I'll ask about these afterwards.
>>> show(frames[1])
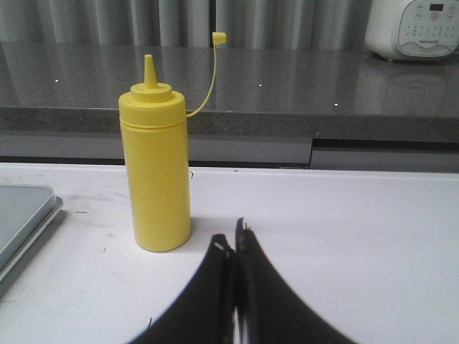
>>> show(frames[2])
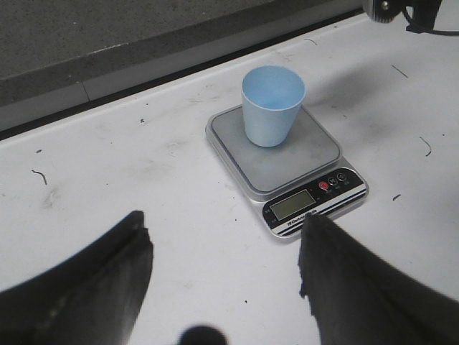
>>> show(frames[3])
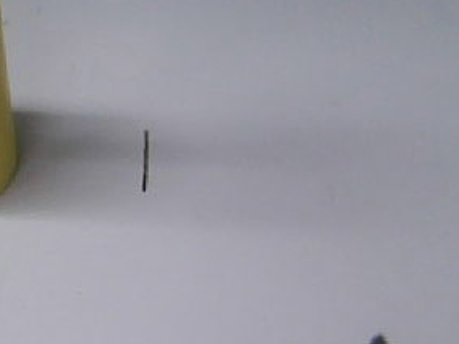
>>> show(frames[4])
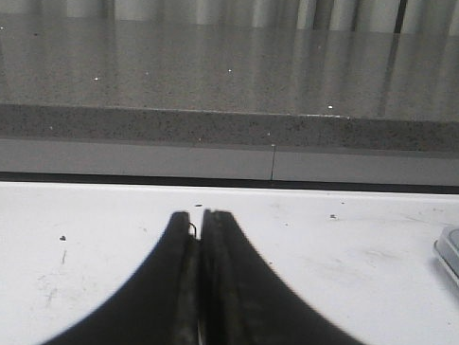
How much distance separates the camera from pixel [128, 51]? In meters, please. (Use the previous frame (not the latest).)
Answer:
0.441 metres
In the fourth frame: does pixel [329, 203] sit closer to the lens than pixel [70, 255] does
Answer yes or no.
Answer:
no
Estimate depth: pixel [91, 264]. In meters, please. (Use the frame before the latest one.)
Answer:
0.362 metres
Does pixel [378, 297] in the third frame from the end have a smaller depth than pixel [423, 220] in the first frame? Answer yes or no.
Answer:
yes
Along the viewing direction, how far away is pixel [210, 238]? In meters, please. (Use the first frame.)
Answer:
0.401 metres
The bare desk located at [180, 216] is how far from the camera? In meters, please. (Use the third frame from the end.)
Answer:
0.439 metres
